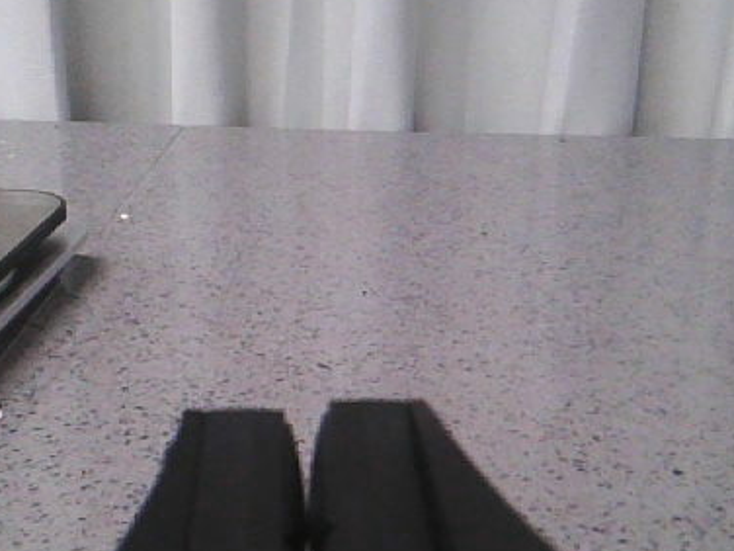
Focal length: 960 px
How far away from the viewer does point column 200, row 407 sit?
About 34.5 centimeters
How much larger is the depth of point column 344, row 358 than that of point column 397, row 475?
About 29.4 centimeters
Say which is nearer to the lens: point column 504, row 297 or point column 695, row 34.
Point column 504, row 297
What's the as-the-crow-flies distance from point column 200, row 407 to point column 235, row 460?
About 25.8 centimeters
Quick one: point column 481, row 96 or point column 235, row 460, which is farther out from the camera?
Point column 481, row 96
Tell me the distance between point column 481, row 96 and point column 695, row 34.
About 15.7 centimeters
